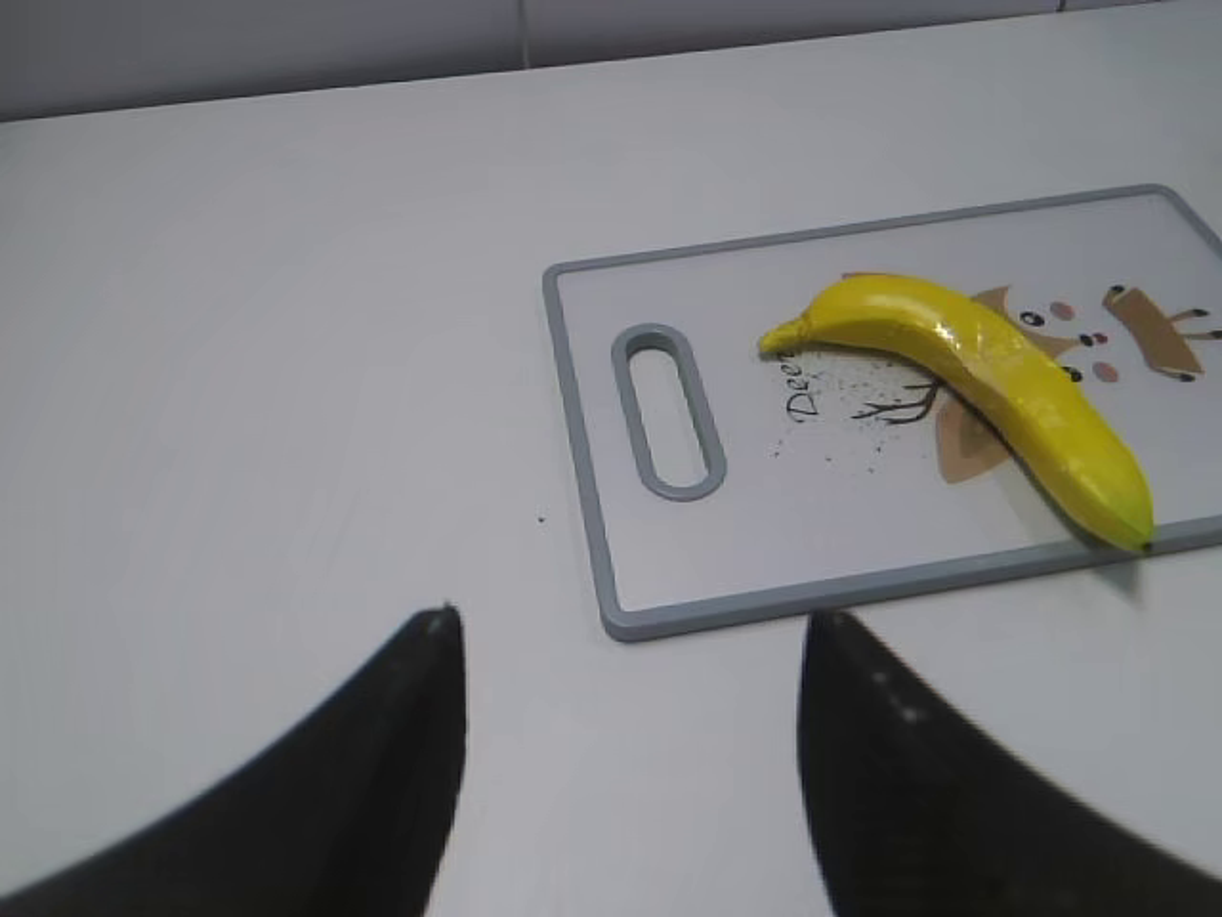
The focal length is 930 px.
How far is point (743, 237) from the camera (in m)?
0.53
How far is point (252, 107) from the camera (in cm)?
65.2
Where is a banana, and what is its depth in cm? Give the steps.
Location: (919, 319)
Edge pixels: (816, 297), (1144, 478)
Span in pixels = sqrt((1144 - 816)^2 + (478 - 297)^2) = 375 px
True span ≈ 16.2 cm
Distance = focal length * true span / span in pixels = 930 * 16.2 / 375 = 40.2 cm
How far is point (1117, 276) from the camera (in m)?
0.49
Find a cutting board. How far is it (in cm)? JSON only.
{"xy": [842, 486], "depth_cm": 41.3}
